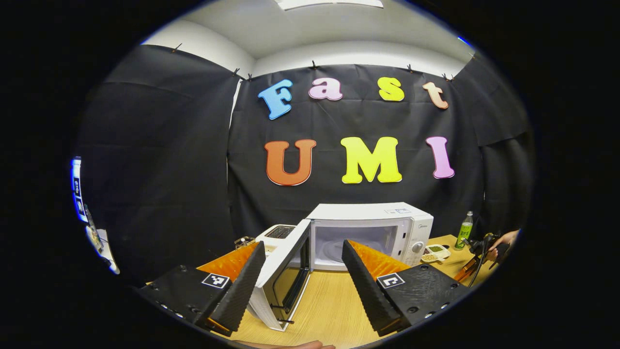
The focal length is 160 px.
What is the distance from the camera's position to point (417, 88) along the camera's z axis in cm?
76.9

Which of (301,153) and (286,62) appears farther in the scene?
(286,62)

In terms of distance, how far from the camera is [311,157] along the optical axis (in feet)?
2.98

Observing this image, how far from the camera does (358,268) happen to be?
0.10m

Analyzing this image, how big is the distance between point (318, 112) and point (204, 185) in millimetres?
892

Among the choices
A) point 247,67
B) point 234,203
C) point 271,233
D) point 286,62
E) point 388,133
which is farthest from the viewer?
point 247,67

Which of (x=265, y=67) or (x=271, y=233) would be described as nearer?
(x=271, y=233)

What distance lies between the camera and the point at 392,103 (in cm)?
83.3

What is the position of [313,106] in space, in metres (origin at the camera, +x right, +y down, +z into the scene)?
(0.029, -0.522, 0.934)

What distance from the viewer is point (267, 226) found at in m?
0.91

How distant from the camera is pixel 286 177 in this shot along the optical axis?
2.999 ft

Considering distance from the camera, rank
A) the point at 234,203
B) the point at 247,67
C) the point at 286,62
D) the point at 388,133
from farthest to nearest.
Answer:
the point at 247,67
the point at 286,62
the point at 234,203
the point at 388,133

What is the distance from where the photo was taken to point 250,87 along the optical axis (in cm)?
102.2

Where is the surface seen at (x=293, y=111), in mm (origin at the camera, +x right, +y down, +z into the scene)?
(-100, -494, 952)

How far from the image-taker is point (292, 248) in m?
0.29

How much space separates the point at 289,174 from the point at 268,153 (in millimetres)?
208

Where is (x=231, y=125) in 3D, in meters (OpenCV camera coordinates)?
(-0.581, -0.430, 1.003)

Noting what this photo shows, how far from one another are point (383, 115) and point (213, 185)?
1.20 meters

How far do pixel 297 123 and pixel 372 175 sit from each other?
0.59 m

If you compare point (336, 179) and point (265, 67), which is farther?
point (265, 67)

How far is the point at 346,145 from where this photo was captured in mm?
883

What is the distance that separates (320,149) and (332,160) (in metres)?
0.10

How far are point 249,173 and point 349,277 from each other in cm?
85.2
